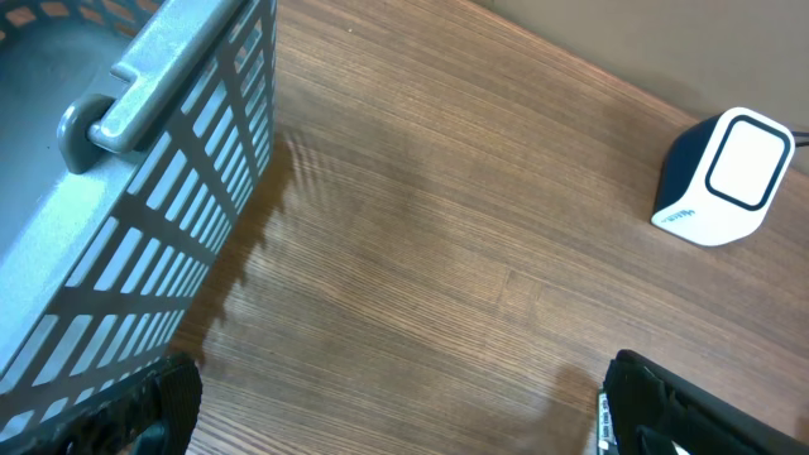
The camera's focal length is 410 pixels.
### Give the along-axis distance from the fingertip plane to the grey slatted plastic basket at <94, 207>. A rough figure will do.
~3 cm

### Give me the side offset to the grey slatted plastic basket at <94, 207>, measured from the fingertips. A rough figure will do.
left by 8 cm

